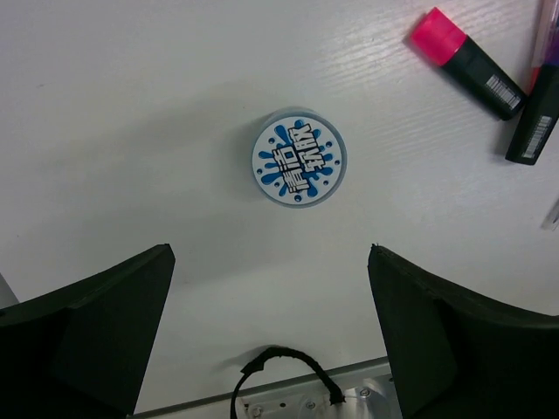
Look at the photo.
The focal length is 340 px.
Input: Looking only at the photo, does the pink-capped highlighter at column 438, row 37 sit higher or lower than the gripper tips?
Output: higher
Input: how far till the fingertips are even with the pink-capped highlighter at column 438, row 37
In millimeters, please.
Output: 172 millimeters
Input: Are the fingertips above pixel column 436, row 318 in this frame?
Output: yes
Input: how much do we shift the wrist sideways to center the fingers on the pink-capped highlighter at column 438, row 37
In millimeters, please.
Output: right: 121 millimeters
